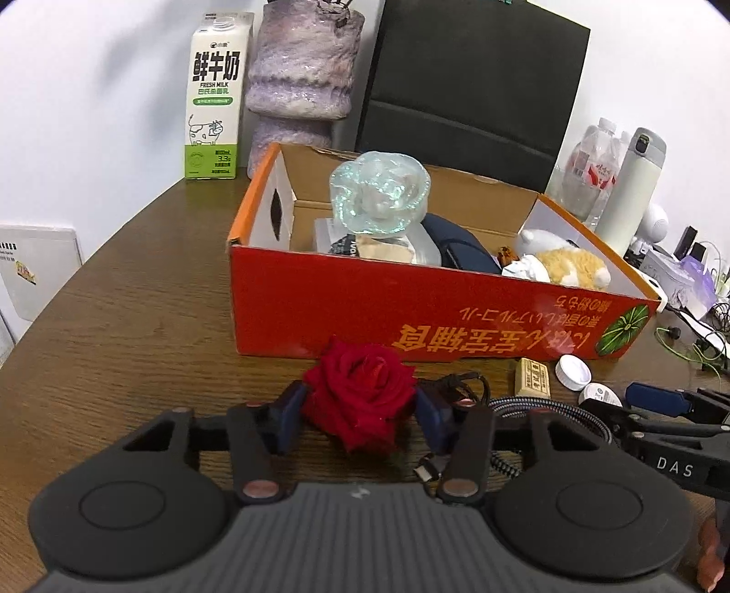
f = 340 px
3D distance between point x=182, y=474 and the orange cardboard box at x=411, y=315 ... 13.5 cm
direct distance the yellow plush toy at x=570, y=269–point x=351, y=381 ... 20.7 cm
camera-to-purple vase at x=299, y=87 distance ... 31.5 cm
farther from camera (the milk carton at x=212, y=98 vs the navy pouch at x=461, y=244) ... the milk carton
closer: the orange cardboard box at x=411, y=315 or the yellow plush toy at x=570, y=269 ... the orange cardboard box
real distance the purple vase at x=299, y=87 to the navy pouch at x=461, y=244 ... 25.2 cm
